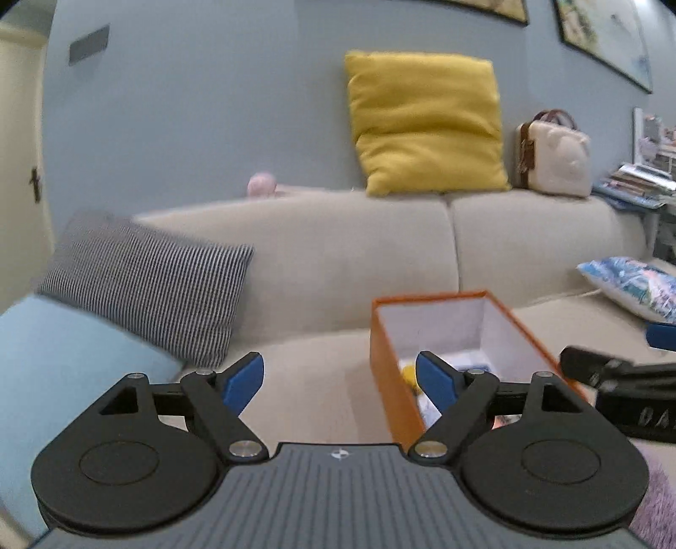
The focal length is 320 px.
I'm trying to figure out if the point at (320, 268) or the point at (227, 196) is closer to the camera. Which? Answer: That would be the point at (320, 268).
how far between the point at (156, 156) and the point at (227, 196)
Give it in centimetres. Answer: The distance is about 24.9 cm.
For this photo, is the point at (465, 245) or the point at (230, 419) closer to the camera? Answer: The point at (230, 419) is nearer.
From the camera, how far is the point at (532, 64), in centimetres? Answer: The point at (532, 64) sits about 69.8 cm away.
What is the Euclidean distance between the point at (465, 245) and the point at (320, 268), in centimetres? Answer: Somewhere around 34.0 cm.
